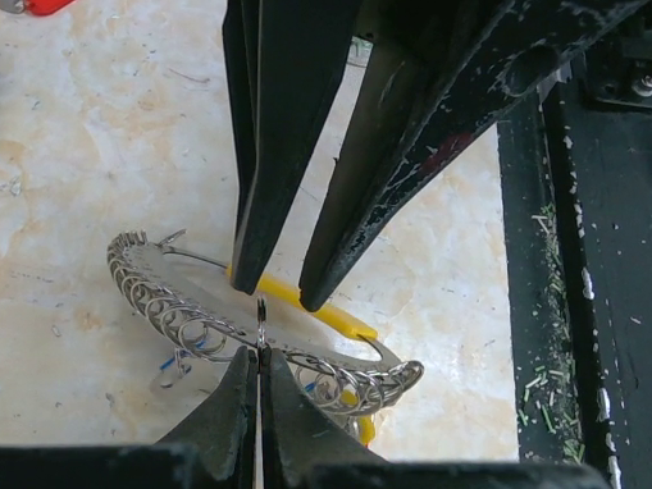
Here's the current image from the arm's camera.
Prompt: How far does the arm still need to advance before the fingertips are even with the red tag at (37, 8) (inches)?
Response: The red tag at (37, 8): 10.2 in.

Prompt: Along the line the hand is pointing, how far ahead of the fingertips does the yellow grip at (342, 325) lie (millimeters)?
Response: About 60 mm, forward only.

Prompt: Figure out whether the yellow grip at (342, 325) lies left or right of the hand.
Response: It's right for the yellow grip at (342, 325).

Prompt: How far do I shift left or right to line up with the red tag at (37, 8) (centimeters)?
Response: My estimate is 14.3 cm left.

